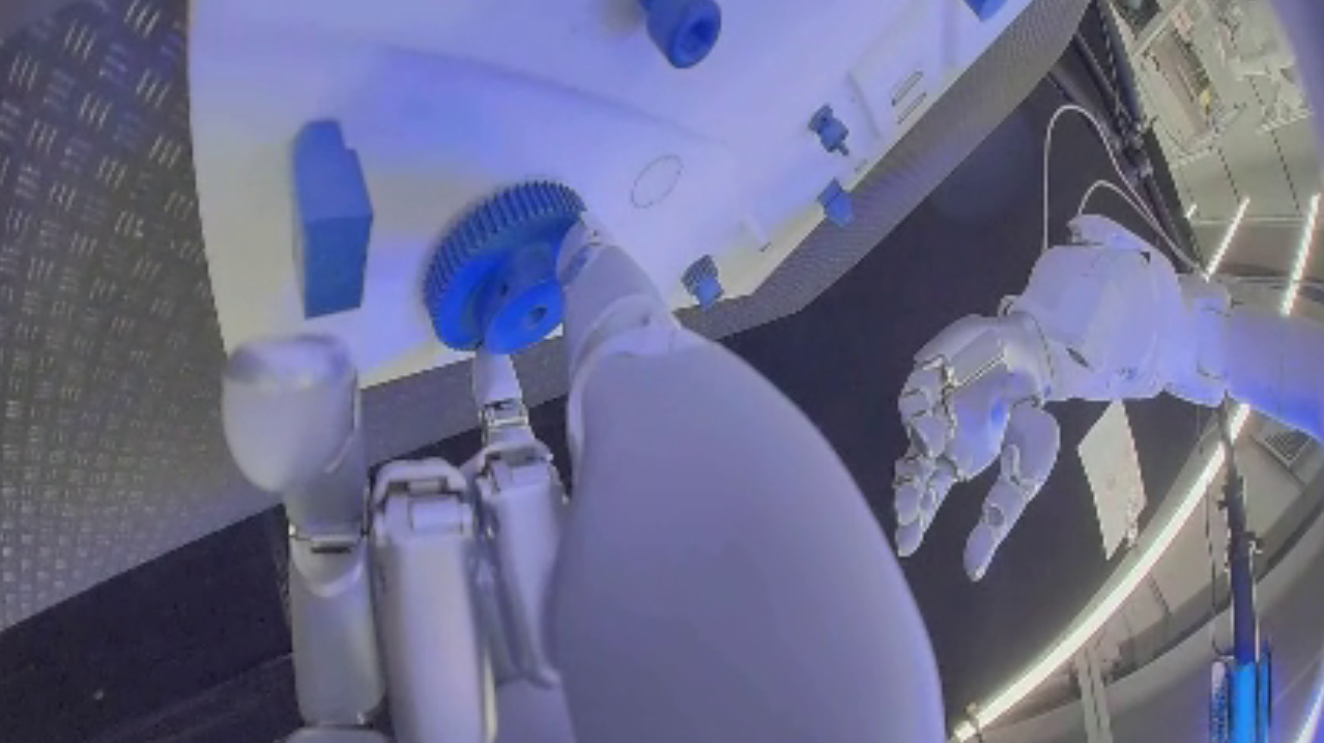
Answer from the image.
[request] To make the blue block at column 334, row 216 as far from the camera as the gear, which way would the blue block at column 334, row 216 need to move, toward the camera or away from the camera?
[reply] away from the camera
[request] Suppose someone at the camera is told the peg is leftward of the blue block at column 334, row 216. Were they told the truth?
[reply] no
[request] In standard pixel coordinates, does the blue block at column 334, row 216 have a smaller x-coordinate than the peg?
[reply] yes
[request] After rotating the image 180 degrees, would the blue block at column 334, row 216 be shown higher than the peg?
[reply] yes
